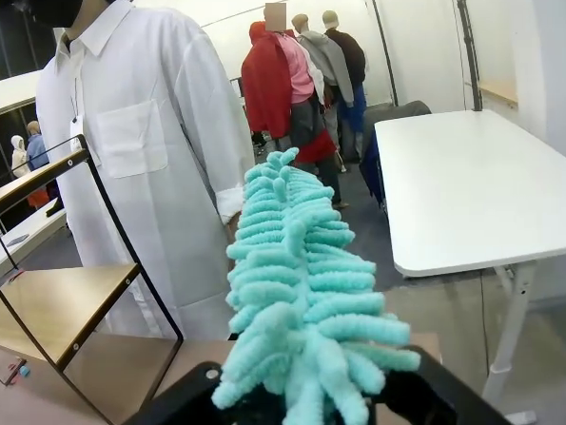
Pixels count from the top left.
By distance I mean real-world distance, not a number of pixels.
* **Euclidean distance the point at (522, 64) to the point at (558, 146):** 38 cm
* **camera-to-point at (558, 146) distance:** 103 cm
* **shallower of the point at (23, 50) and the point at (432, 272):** the point at (432, 272)
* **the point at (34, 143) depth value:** 375 cm
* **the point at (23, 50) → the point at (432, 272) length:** 807 cm
